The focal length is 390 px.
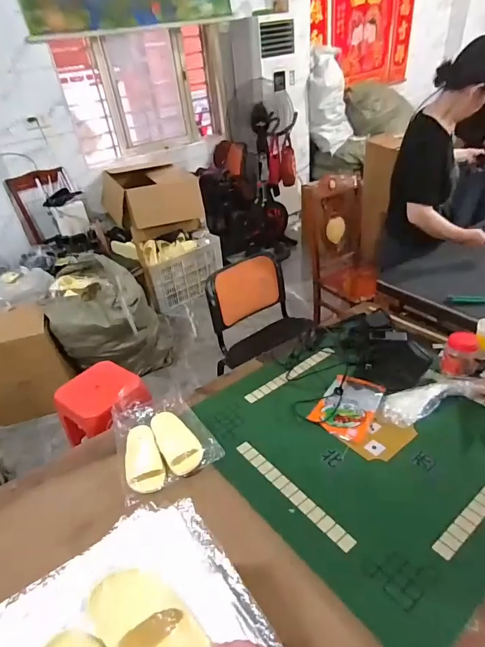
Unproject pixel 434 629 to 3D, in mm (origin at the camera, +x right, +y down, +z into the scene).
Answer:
(377, 601, 691)

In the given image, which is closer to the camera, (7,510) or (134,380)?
(7,510)

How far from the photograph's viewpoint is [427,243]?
6.581 ft

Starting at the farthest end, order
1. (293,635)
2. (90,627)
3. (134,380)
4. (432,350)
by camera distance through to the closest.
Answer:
(134,380), (432,350), (293,635), (90,627)

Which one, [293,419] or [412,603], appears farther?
[293,419]

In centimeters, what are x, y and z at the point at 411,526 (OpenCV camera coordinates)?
(40.7, 49.3, 88.1)

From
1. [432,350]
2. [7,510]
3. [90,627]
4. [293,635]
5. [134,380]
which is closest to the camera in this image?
[90,627]

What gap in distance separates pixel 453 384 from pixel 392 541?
0.647 meters

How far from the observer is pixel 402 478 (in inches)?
39.65

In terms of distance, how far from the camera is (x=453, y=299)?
1576 millimetres

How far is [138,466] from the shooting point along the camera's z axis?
1.082 meters

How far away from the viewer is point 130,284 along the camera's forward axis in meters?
2.305

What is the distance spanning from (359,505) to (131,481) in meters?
0.618

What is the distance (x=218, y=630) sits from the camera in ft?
1.676

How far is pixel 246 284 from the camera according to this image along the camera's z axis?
204.1 centimetres

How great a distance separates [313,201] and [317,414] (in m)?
1.897

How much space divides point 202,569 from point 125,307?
1775 mm

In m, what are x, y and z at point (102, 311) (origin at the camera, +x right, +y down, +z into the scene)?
(-0.779, -0.049, 2.189)

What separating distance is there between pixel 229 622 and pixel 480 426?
3.213 ft

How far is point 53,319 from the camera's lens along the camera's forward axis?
2251 millimetres

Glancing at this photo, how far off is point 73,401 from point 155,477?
2.756ft

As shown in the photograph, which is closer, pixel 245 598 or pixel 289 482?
pixel 245 598

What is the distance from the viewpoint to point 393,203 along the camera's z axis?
6.804ft
